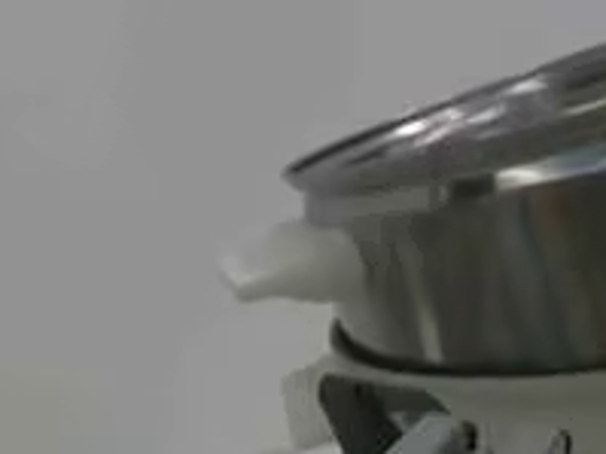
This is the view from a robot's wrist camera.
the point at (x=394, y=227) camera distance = 32 centimeters.
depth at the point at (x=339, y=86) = 71 centimeters.
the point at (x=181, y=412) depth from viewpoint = 70 centimeters.
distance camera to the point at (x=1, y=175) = 65 centimeters.
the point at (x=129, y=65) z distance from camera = 67 centimeters.
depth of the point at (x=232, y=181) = 69 centimeters.
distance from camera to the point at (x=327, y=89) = 71 centimeters.
